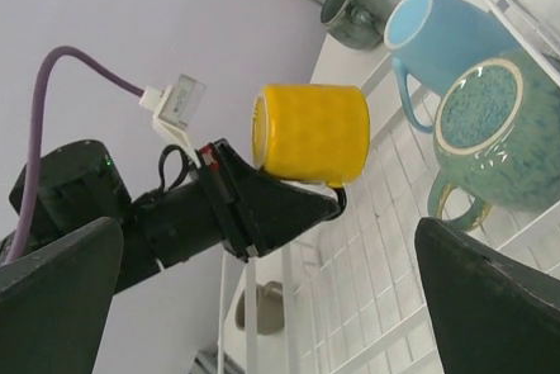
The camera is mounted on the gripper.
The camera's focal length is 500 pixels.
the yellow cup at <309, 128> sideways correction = right 3 cm
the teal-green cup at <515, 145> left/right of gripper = right
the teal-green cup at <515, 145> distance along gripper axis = 12 cm
